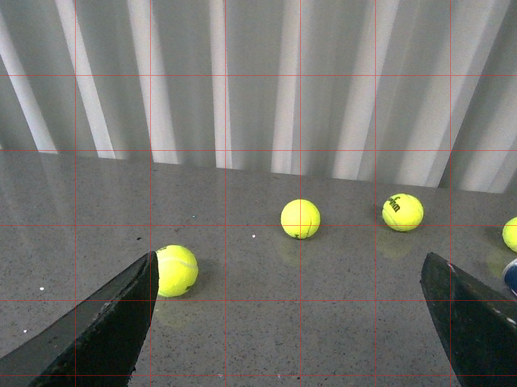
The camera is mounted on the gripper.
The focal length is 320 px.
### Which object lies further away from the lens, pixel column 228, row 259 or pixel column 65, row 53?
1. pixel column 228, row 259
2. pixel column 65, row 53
2

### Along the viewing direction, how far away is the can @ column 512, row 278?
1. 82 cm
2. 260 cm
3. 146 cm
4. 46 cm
4

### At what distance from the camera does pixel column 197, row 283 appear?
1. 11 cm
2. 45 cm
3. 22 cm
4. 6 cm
2

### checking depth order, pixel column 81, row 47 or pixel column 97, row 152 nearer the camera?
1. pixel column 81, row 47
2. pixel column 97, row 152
1

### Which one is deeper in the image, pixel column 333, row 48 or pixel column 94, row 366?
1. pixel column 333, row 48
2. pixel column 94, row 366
1

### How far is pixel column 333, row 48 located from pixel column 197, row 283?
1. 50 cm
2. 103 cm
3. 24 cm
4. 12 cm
1

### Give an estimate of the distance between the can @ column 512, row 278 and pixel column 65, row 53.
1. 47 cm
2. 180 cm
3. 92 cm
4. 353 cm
3

